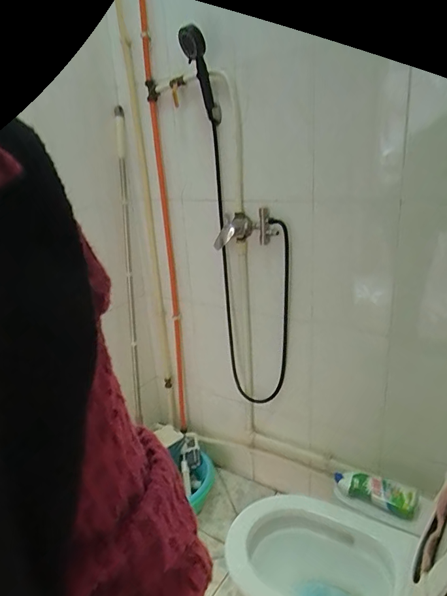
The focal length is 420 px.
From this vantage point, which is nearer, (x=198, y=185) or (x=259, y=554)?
(x=259, y=554)

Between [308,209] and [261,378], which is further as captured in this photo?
[261,378]

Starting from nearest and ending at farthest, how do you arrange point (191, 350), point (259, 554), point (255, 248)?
point (259, 554) < point (255, 248) < point (191, 350)

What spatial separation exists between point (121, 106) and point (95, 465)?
141.8 cm

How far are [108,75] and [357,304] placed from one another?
111.9 centimetres

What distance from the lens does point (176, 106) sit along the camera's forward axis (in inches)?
51.64

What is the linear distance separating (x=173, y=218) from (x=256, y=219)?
0.337 m

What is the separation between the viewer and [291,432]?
1.532 meters

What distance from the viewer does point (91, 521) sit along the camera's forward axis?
256 millimetres

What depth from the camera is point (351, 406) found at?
55.52 inches

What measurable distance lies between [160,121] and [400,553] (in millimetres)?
1404

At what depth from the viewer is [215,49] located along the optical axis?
3.792ft

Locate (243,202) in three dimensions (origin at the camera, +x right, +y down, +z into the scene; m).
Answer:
(0.062, -0.295, 1.307)

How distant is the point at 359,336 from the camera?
4.323 ft

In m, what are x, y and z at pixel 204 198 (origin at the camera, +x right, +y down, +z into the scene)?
(-0.064, -0.328, 1.396)

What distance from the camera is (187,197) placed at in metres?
1.434

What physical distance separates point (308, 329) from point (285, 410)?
12.87 inches

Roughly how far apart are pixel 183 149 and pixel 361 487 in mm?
1187

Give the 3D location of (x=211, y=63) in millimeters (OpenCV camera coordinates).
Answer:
(-34, -657, 1181)

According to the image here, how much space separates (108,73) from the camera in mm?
1429

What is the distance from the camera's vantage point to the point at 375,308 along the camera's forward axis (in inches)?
48.62

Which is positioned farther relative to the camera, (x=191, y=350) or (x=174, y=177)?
(x=191, y=350)

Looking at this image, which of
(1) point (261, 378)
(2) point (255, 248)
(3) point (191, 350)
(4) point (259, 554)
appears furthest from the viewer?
(3) point (191, 350)
